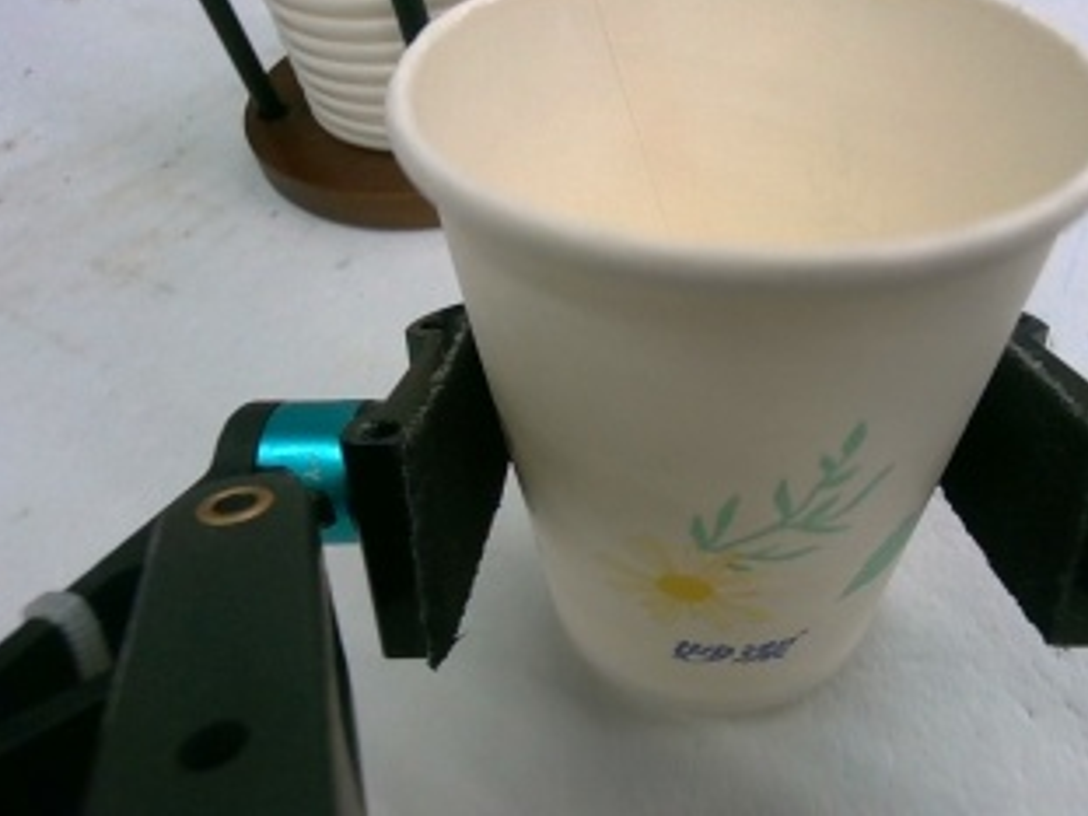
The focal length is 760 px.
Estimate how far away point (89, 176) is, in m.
0.212
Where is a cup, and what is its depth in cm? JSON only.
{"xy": [757, 173], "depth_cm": 9.9}
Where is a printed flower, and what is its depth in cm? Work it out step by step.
Position in the image: (680, 579)
Edge pixels: (615, 572), (752, 600)
Size in pixels = sqrt((752 - 615)^2 + (600 - 572)^2) = 140 px
True size: about 1.5 cm
Depth = focal length * true size / size in pixels = 760 * 1.5 / 140 = 8.1 cm
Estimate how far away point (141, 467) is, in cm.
14.7
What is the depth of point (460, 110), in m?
0.073
